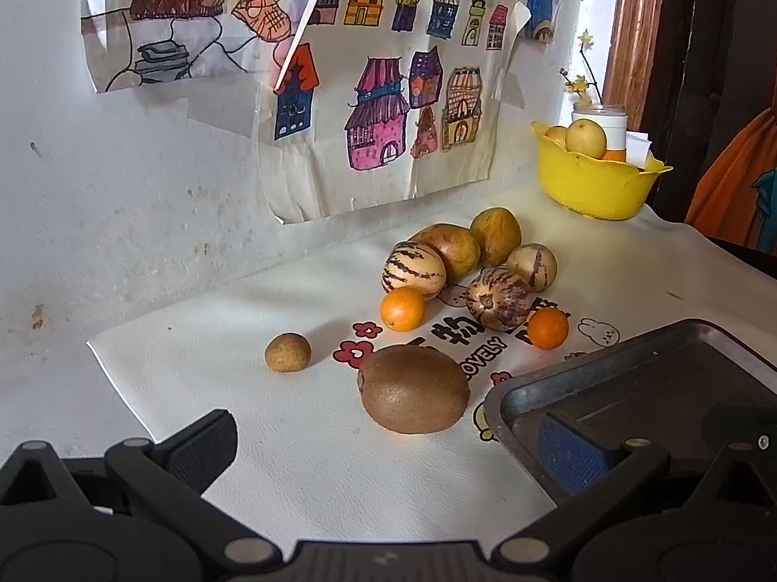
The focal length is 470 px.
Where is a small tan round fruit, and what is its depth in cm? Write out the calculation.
Location: (288, 353)
Edges: (264, 352), (311, 352)
Size in pixels = 311 - 264 = 47 px
Physical size ≈ 3.1 cm
Distance = focal length · physical size / size in pixels = 470 · 3.1 / 47 = 31.0 cm
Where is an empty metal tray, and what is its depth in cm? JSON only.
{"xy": [655, 369], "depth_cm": 35.0}
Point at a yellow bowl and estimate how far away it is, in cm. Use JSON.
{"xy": [595, 179], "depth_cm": 56.4}
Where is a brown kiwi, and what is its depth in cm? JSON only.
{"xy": [415, 389], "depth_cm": 25.4}
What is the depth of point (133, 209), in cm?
30.5
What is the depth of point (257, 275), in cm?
40.2
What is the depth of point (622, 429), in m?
0.291
